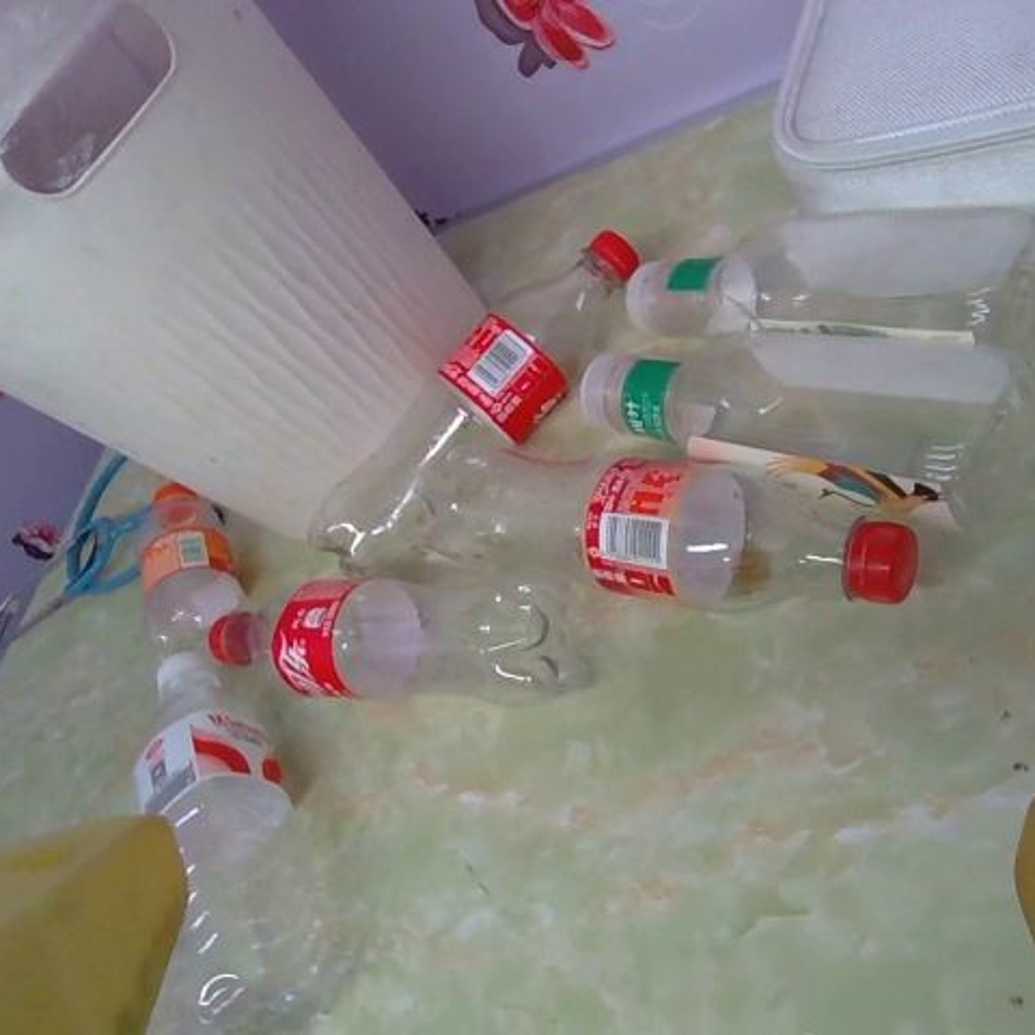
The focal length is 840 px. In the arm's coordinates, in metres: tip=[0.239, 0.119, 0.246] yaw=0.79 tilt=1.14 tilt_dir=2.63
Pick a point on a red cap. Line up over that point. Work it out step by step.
Red cap: pixel (880, 550)
Spot straight below the gripper: (984, 1019)
Offset right in the image ≈ 0.013 m, after correcting for the viewing angle (in raw pixels, the point is left of the landing spot)
Offset up in the image ≈ 0.142 m
Image right, in the arm's axes = (cos(yaw), sin(yaw)) = (cos(0.79), sin(0.79)) = (0.704, 0.710)
Image up, in the arm's axes = (-sin(yaw), cos(yaw)) = (-0.710, 0.704)
Move = offset right · image right + offset up · image up = 0.013 · (0.704, 0.710) + 0.142 · (-0.710, 0.704) = (-0.092, 0.109) m
Goal = tip + move = (0.239, 0.119) + (-0.092, 0.109) = (0.147, 0.228) m
Length of the move = √((-0.092)² + 0.109²) = 0.143 m
Lined up to begin with (within 0.02 m)? 0.143 ≥ 0.02, so no
